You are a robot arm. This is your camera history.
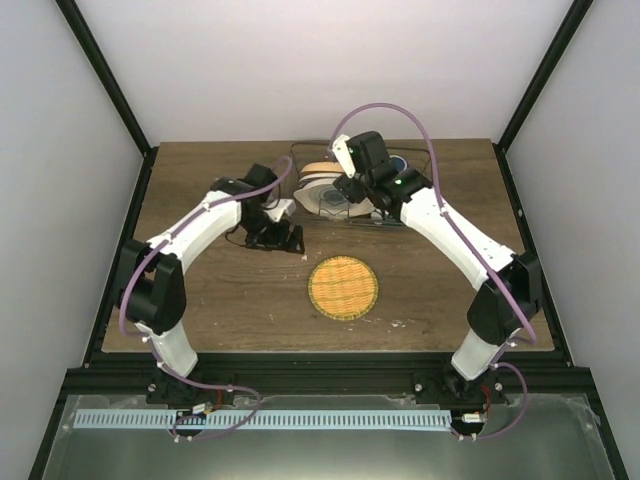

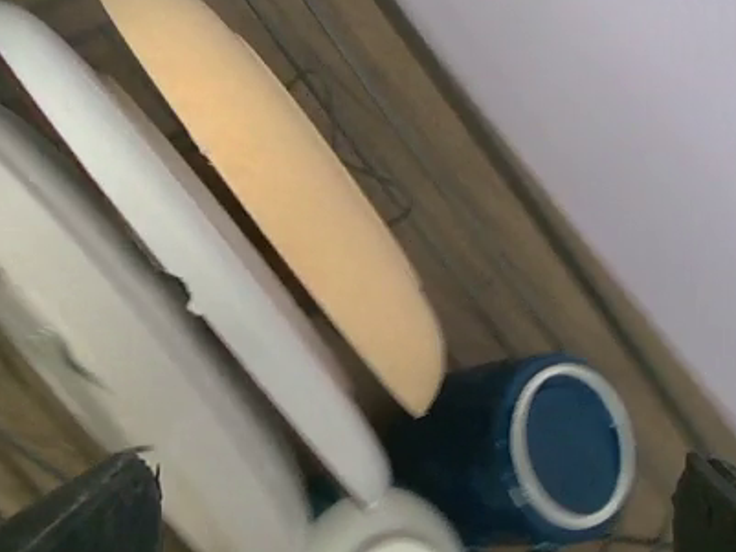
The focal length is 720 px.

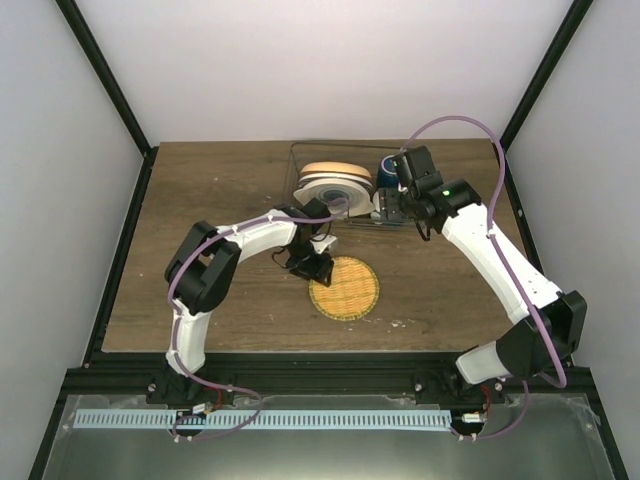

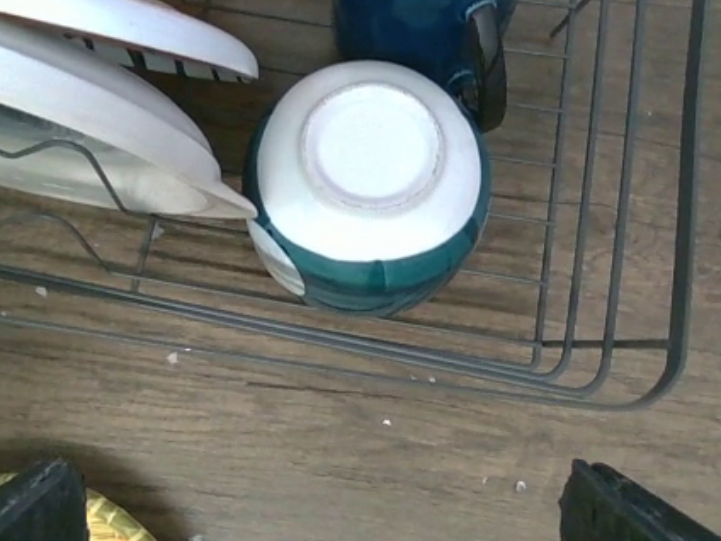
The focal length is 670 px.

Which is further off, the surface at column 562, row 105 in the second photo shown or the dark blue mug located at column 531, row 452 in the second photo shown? The surface at column 562, row 105 in the second photo shown
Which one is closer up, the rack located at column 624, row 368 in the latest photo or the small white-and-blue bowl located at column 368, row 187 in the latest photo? The small white-and-blue bowl
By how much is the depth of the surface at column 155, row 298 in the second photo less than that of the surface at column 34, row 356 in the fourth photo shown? 0.166m
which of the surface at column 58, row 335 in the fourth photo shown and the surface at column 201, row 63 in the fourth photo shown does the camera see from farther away The surface at column 58, row 335 in the fourth photo shown
